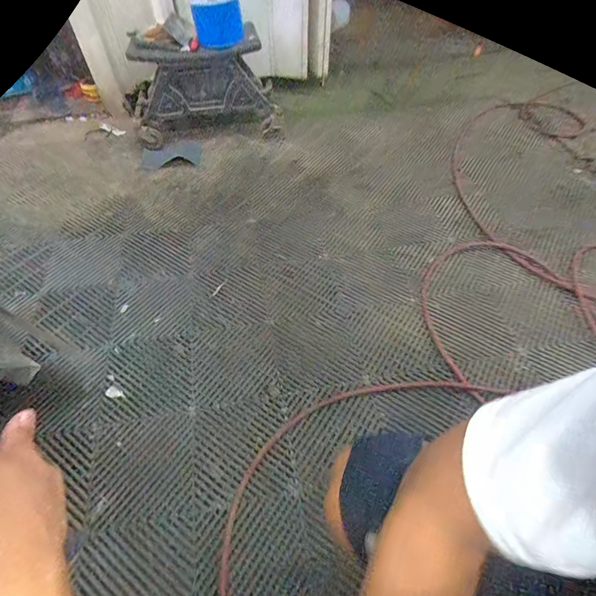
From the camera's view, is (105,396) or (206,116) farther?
(206,116)

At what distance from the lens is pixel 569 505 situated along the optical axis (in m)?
0.214

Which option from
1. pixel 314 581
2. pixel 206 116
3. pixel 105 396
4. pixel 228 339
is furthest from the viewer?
pixel 206 116

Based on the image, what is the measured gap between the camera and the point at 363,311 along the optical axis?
104.8cm

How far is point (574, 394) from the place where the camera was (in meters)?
0.233

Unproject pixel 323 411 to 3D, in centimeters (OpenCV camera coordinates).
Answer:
(5.8, 26.0, 83.7)

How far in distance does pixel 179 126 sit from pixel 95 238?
59.6cm

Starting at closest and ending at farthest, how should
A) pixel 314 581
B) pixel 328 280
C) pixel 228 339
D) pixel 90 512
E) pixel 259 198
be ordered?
pixel 314 581
pixel 90 512
pixel 228 339
pixel 328 280
pixel 259 198

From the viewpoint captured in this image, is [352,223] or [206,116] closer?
[352,223]

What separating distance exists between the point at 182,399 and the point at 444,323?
2.545 feet

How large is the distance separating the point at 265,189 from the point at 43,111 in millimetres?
1296

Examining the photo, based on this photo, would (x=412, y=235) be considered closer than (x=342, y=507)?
No

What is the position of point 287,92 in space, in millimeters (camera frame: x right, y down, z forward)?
(-50, -941, 1685)

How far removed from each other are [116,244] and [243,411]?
70.5 centimetres

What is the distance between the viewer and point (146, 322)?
1.001 m

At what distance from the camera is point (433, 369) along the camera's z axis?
3.048 ft

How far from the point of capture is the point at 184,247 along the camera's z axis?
115.7 centimetres

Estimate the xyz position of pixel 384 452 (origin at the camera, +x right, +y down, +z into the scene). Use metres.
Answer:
(0.184, 0.328, 0.781)

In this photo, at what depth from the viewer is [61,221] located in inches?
49.37

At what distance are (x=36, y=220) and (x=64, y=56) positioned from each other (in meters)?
0.864

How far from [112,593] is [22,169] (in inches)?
59.69

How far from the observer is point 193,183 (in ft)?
4.386

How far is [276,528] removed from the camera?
0.695m
